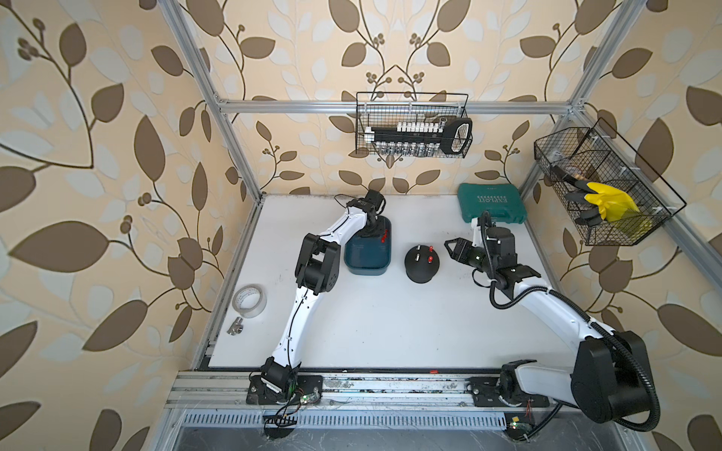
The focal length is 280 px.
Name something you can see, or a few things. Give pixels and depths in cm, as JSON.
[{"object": "black socket set holder", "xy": [454, 135], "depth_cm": 85.3}, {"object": "black dome screw fixture", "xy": [416, 276], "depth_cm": 94.0}]
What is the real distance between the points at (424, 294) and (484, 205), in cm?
47.1
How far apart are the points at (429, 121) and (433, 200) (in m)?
0.37
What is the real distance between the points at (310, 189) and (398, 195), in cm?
39.7
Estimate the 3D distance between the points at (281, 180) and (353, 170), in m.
0.32
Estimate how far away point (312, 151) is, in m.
1.09
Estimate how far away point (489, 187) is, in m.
1.18
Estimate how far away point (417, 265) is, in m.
0.93
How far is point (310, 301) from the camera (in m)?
0.66
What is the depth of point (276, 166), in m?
1.15
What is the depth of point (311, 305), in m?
0.66
